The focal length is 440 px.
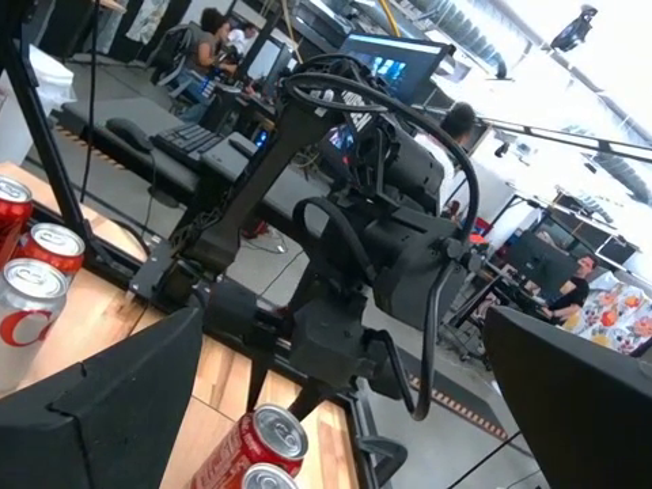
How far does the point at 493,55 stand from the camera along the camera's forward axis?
15.393 feet

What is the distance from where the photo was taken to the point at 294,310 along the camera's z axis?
1.238ft

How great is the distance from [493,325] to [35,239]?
47.2 centimetres

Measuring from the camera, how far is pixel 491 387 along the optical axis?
4.345m

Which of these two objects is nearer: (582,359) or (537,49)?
(582,359)

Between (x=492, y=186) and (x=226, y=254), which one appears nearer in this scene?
(x=226, y=254)

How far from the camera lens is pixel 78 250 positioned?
463 millimetres

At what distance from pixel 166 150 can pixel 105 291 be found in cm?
58.4

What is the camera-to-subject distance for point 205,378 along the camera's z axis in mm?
621

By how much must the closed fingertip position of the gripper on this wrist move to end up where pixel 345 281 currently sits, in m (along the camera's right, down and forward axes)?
(0.010, 0.011, 0.252)

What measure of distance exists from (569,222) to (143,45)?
509.2 cm

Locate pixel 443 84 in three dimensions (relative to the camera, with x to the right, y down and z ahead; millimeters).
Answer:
(1347, -1836, 5113)

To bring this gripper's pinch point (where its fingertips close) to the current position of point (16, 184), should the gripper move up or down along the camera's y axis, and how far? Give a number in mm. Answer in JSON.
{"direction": "up", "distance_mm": 90}

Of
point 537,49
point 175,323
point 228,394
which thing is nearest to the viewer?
point 175,323

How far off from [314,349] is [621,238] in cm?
559.7

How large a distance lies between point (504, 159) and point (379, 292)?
17.846ft

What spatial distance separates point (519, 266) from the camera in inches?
178.91

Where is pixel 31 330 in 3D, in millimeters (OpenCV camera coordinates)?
(-265, 78, 381)

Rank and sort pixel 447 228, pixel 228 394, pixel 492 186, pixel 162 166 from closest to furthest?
pixel 447 228, pixel 228 394, pixel 162 166, pixel 492 186

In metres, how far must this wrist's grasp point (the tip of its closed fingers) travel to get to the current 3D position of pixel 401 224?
0.231

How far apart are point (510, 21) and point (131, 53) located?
3.917m

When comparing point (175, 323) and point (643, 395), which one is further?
point (175, 323)

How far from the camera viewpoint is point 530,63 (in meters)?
4.584

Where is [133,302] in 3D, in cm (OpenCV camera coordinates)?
(-29.3, 8.8, 65.5)

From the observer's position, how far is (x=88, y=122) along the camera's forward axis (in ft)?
3.242

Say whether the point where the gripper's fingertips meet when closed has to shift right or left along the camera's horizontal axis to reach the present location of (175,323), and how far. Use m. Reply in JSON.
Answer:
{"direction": "left", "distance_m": 0.038}

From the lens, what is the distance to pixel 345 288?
0.361 meters
